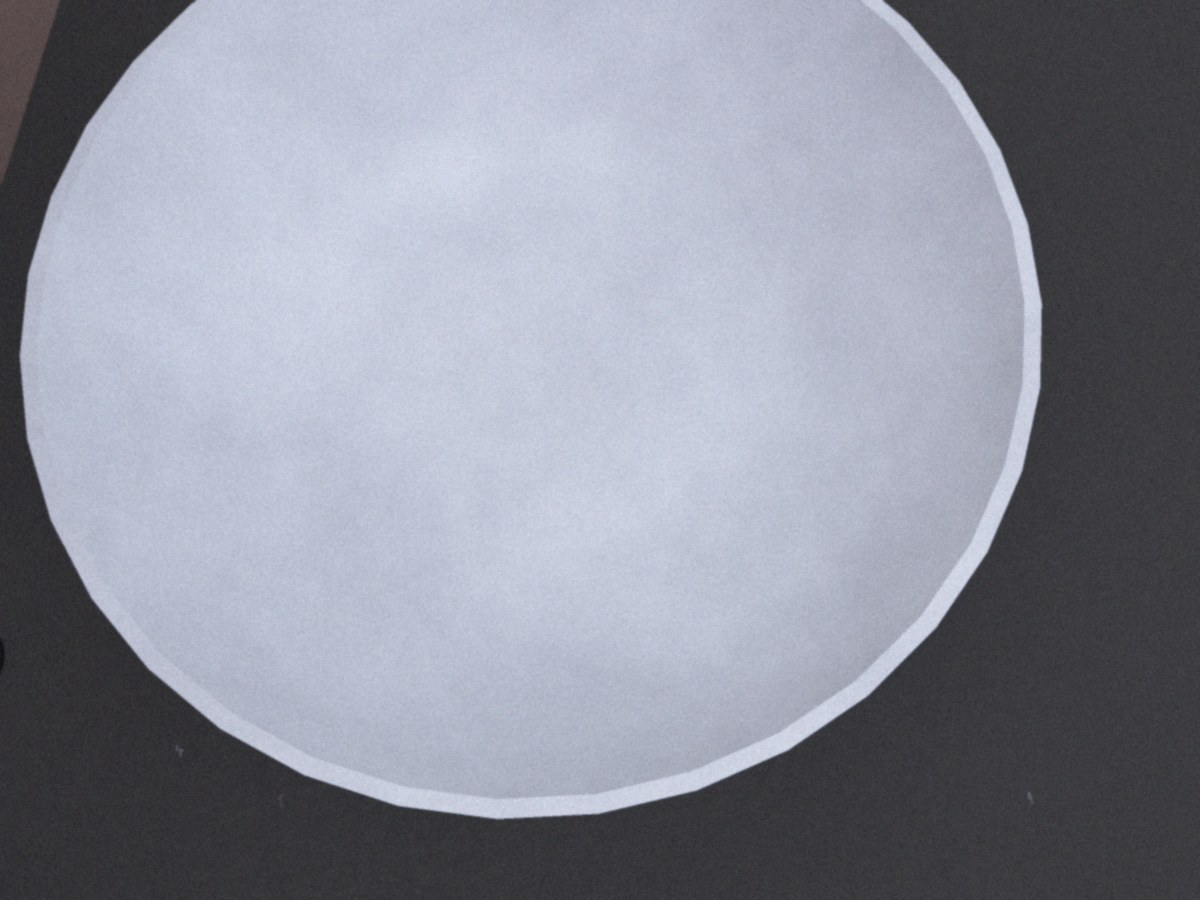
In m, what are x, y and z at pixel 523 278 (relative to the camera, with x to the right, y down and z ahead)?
(-0.017, -0.038, 0.272)

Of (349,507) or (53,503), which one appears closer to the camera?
(53,503)

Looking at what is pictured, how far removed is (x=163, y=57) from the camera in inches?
9.58

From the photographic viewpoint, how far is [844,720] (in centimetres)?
24.6

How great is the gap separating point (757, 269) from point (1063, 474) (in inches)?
3.09

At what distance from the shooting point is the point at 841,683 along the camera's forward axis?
20.5cm

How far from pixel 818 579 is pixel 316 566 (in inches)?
3.88

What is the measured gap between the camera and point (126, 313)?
24.3cm

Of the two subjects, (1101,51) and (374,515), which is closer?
(374,515)

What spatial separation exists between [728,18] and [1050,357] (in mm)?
101

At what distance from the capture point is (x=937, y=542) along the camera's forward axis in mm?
218

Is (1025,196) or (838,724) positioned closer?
(838,724)

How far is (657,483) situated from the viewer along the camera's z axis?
0.257 metres

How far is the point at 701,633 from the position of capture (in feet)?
0.774

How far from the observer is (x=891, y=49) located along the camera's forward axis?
244 mm

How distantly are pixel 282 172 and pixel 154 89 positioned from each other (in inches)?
1.24

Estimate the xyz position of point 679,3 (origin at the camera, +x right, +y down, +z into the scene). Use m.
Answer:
(0.017, -0.096, 0.264)
